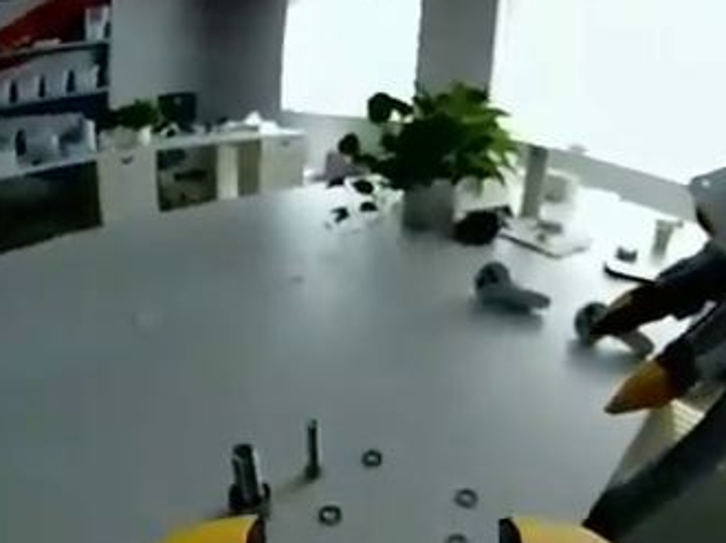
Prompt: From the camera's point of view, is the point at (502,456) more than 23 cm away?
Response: Yes.

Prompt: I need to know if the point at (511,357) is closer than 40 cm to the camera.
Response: No.

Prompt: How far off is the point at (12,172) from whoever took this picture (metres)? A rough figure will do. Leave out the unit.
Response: 2.18

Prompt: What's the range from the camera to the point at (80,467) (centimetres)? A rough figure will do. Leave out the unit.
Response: 35

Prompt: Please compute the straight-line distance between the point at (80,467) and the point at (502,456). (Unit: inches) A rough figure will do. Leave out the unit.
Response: 16

